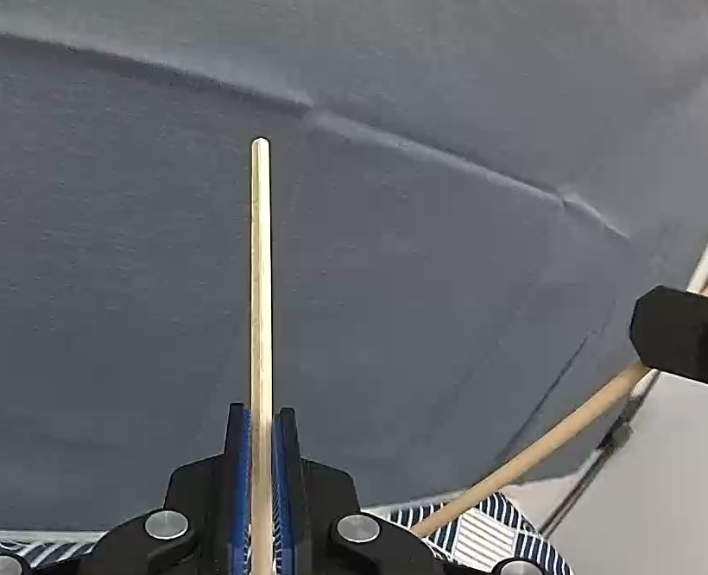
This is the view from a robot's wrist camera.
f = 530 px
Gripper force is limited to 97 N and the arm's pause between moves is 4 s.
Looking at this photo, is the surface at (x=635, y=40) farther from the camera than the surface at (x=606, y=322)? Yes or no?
no
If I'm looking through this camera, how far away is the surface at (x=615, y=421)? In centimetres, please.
70 cm
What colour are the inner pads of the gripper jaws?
Blue.
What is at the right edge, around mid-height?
It is a black angular block-like piece at the end of a wooden rod.
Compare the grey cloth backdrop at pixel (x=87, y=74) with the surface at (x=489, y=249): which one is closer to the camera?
the grey cloth backdrop at pixel (x=87, y=74)
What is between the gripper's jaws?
A thin, light-coloured wooden stick is between the gripper's jaws.
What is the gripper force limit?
97 N.
